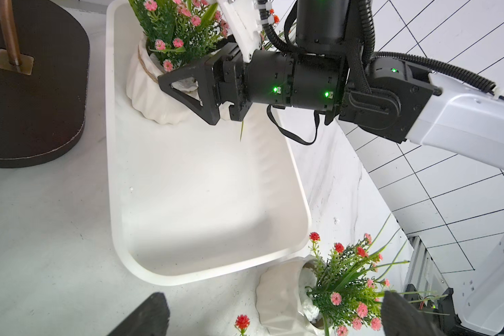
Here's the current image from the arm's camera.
What planar move lines the claw up with the potted gypsophila seen at (182, 24), no forward motion? Answer in a sentence. Answer: The lateral and vertical move bringing the gripper in line with the potted gypsophila seen at (182, 24) is 9.0 centimeters to the left and 11.0 centimeters up.
Horizontal and vertical move so the jaws point at the flower pot seen at (280, 308)? Answer in a sentence. Answer: In the plane perpendicular to the gripper's axis, the tool must move to align with the flower pot seen at (280, 308) by 1.5 centimeters to the right and 17.7 centimeters down.
how much further forward from the fingertips to the flower pot seen at (280, 308)
Answer in a sentence. Answer: Looking down the gripper's axis, the fingertips are behind the flower pot seen at (280, 308) by 11.7 centimeters.
Tell me how much farther the gripper must advance to line up with the potted gypsophila seen at (182, 24). Answer in a sentence. Answer: Measured along the approach axis, the fingertips are short of the potted gypsophila seen at (182, 24) by 21.9 centimeters.
